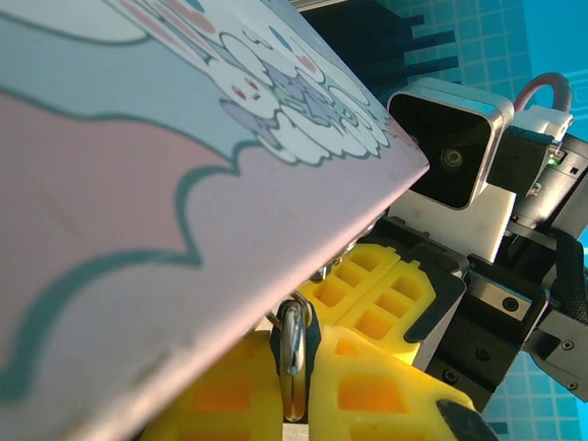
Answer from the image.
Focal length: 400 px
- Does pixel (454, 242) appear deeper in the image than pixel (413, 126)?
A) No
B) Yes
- B) Yes
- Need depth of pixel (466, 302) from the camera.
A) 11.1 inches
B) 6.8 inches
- B) 6.8 inches
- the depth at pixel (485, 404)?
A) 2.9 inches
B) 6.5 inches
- B) 6.5 inches
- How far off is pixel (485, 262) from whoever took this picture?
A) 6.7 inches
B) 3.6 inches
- A) 6.7 inches
